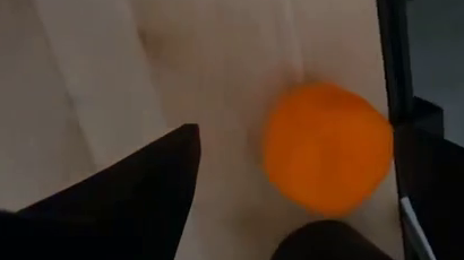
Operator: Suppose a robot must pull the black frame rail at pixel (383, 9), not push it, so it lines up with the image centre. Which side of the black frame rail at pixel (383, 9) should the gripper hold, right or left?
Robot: left
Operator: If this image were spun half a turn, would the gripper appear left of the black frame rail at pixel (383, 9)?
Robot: no
